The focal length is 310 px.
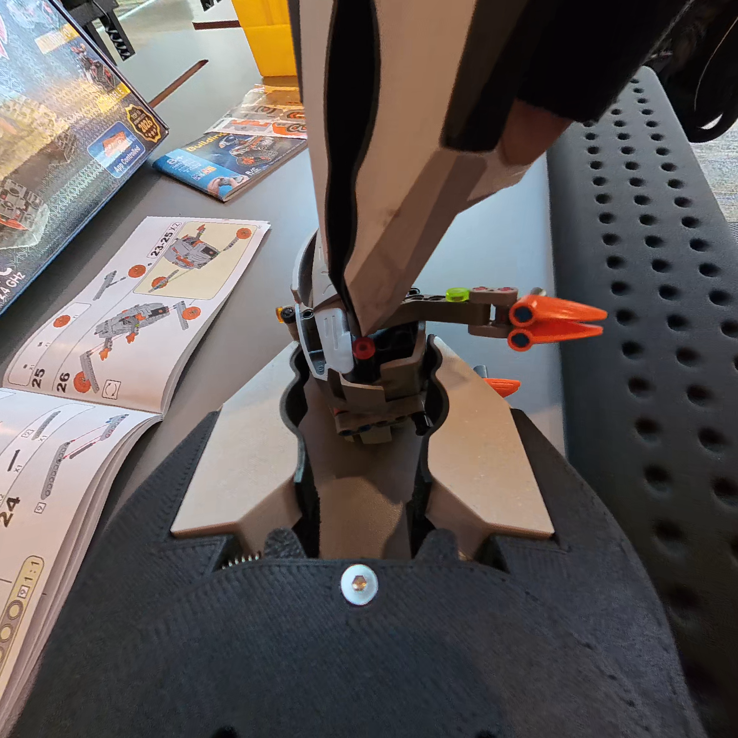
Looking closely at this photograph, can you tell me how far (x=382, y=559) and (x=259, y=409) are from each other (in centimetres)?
9.7

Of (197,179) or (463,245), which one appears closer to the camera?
(463,245)

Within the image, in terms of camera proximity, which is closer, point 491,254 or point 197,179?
point 491,254

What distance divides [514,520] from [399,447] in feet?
0.340

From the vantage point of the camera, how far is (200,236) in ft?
0.886

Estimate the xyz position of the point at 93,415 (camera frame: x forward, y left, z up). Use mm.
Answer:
(177, 157, -27)

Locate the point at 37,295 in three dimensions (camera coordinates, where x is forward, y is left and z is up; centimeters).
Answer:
(25.3, 27.1, 6.0)

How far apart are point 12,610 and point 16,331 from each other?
0.202 metres

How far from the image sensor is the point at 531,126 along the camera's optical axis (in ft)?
0.234

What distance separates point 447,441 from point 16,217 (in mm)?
335

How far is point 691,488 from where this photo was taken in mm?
126

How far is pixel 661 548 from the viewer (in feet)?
0.385

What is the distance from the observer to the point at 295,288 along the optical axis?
146mm

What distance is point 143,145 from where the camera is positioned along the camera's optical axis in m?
0.304

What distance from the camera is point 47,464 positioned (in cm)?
15.5

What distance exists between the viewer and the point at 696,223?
200mm

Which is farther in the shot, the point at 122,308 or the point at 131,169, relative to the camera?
the point at 131,169

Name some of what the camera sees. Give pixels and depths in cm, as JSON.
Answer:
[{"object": "grey tabletop", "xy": [247, 303], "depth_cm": 22.8}]
